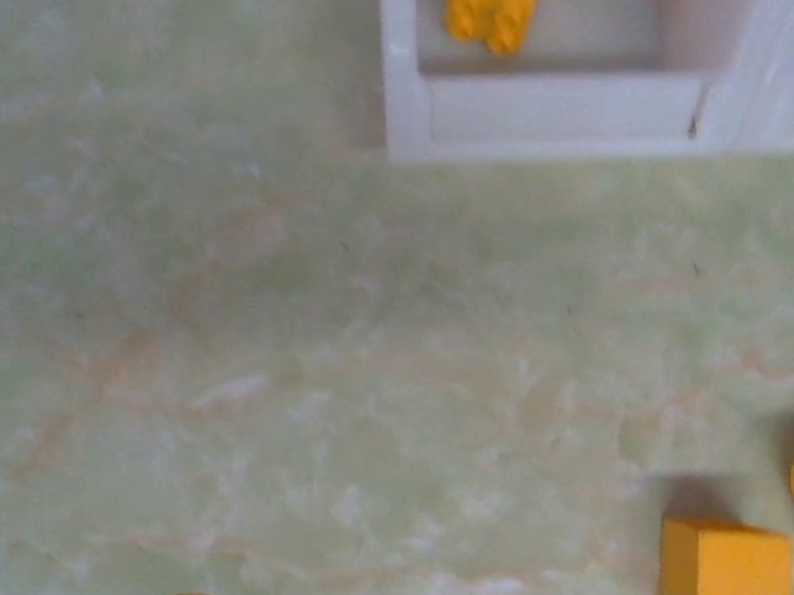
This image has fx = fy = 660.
**Question:** From the camera's view, is it false that the loose yellow brick at (x=727, y=572) is to the right of the gripper?
Options: no | yes
**Answer:** no

**Question:** Sideways bump of the loose yellow brick at (x=727, y=572) with the gripper: leading edge is right or left, camera view?
Options: left | right
**Answer:** right

